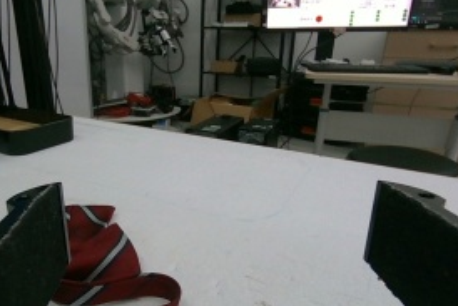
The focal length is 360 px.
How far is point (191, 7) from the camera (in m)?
3.17
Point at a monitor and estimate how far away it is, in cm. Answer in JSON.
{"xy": [300, 7], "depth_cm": 157.0}
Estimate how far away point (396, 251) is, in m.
0.09
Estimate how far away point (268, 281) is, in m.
0.21
